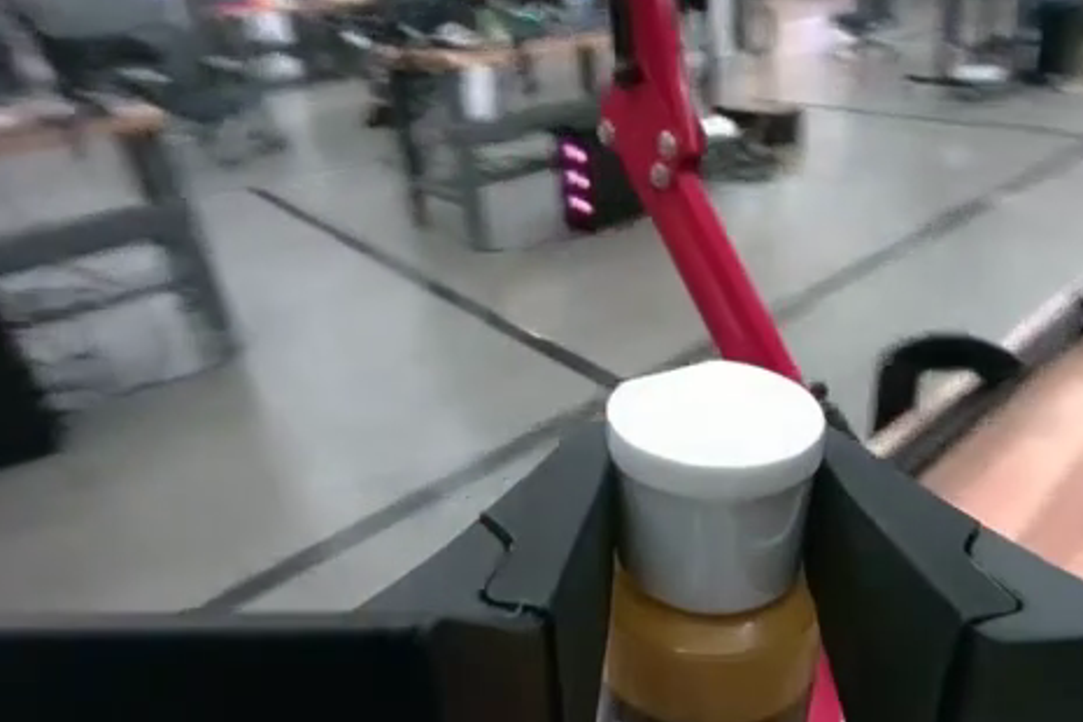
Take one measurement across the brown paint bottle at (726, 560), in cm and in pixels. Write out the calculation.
Actual span ≈ 2.2 cm
Endpoints: (620, 557), (797, 563)
Span in the image = √((797 − 620)² + (563 − 557)²) = 177 px
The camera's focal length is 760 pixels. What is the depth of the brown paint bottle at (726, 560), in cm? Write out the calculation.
Distance = focal length × actual span ÷ span in the image = 760 × 2.2 ÷ 177 = 9.4 cm
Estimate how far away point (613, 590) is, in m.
0.10
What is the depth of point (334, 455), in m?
2.07
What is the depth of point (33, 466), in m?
2.12
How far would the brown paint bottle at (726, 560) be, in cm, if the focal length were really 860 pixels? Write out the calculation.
Distance = focal length × actual span ÷ span in the image = 860 × 2.2 ÷ 177 = 10.7 cm
